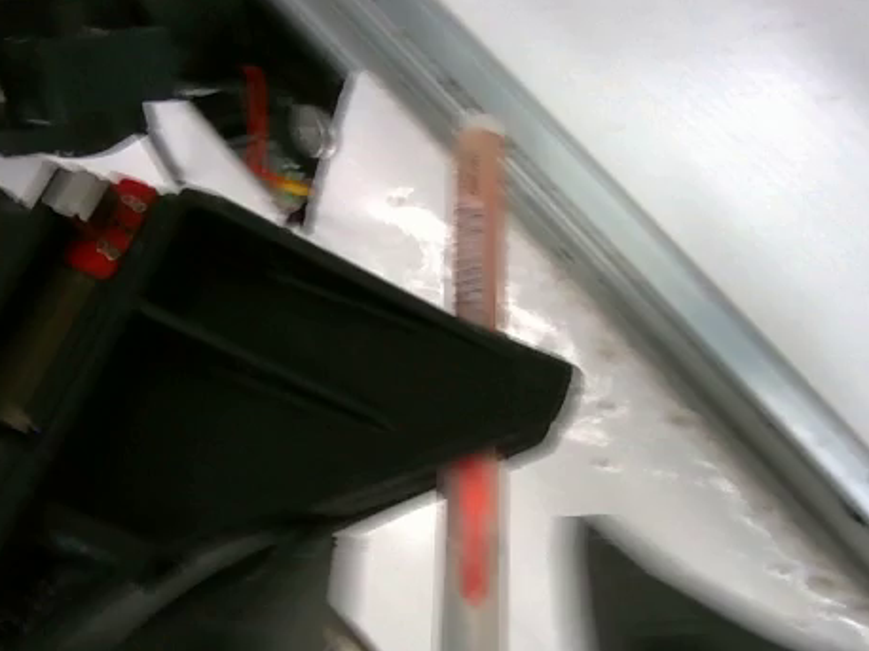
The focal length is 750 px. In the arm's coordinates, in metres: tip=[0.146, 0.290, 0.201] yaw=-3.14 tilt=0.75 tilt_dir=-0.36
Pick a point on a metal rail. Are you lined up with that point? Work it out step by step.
Metal rail: pixel (372, 16)
Spot straight below the gripper: (813, 241)
Gap right in the image ~ -0.231 m
Gap up in the image ~ 0.055 m
Image right, in the arm's axes = (cos(yaw), sin(yaw)) = (cos(-3.14), sin(-3.14)) = (-1.000, -0.002)
Image up, in the arm's axes = (-sin(yaw), cos(yaw)) = (0.002, -1.000)
Move = gap right * image right + gap up * image up = -0.231 * (-1.000, -0.002) + 0.055 * (0.002, -1.000) = (0.231, -0.055) m
Goal = tip + move = (0.146, 0.290) + (0.231, -0.055) = (0.377, 0.235) m
Length of the move = sqrt(0.231**2 + (-0.055)**2) = 0.237 m
Lined up (within 0.02 m)? 0.237 >= 0.02, so no
